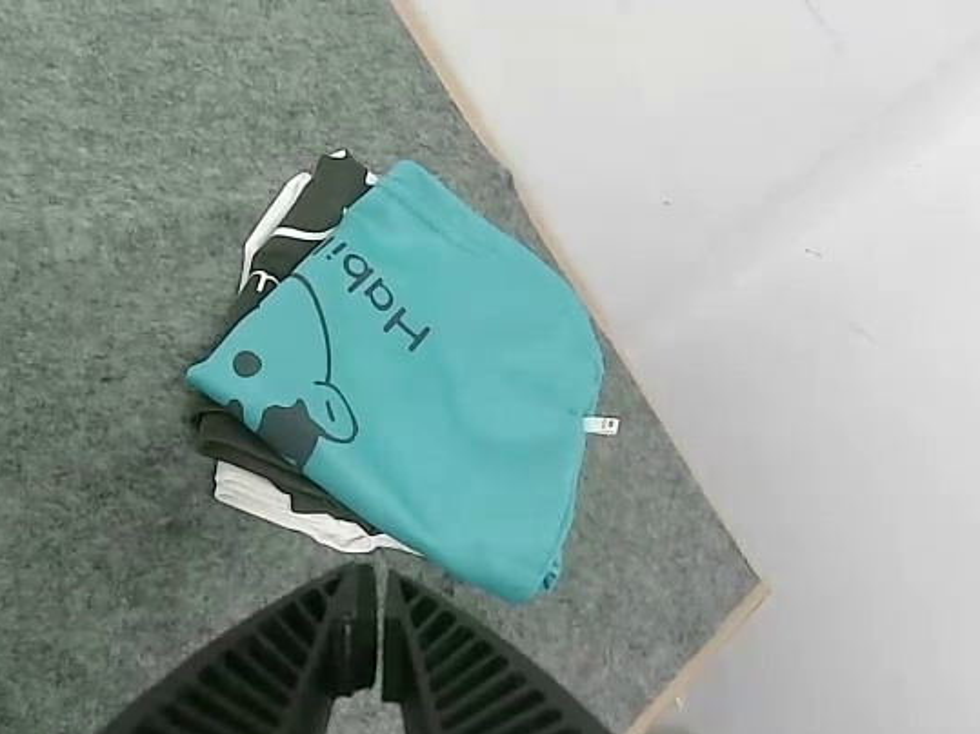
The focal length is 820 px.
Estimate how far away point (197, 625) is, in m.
0.287
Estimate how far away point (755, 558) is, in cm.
53.5
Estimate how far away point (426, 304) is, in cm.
33.7
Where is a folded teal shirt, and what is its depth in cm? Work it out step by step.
Location: (422, 382)
Endpoints: (298, 269), (575, 487)
Apparent span = sqrt((575 - 298)**2 + (487 - 269)**2) = 352 px
True span ~ 13.9 cm
Distance from the camera = focal length * true span / apparent span = 820 * 13.9 / 352 = 32.4 cm
